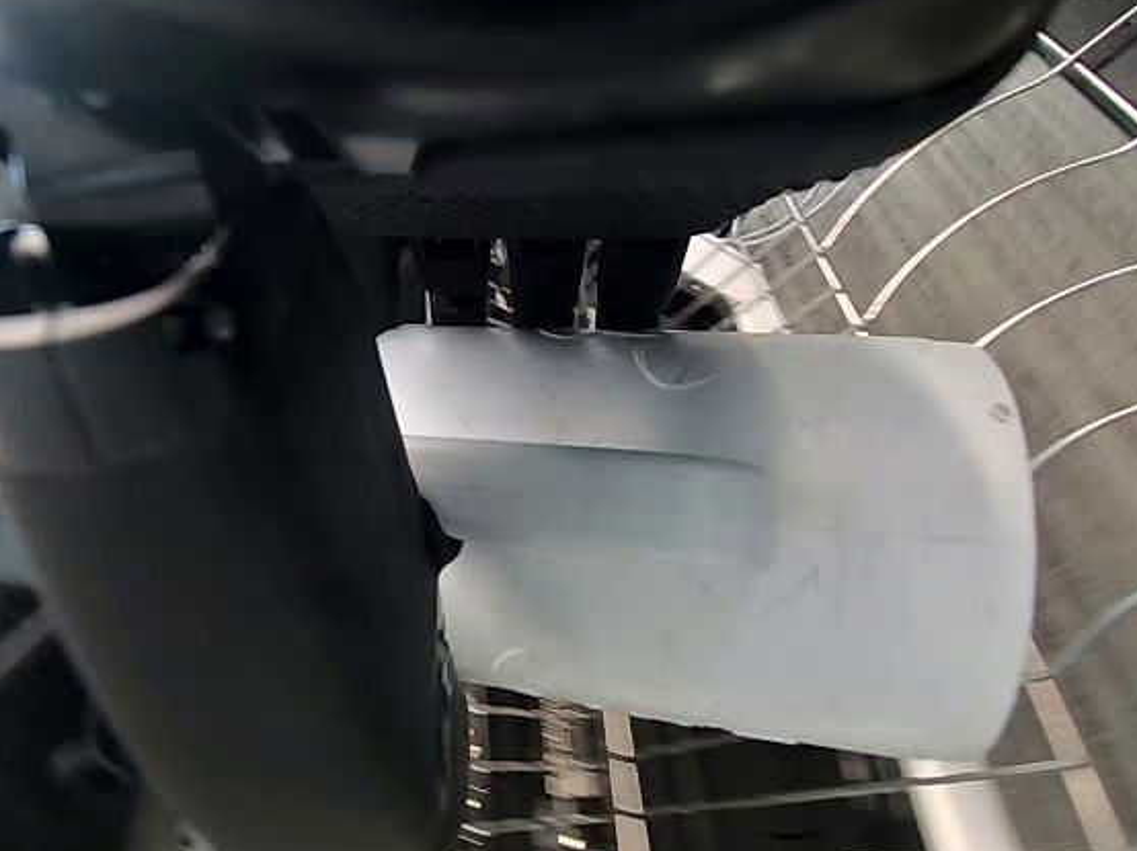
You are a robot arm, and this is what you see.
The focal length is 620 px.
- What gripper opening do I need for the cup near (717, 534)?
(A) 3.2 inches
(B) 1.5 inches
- (A)
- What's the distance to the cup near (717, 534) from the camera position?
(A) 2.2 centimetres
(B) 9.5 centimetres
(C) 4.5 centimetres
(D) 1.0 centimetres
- (B)
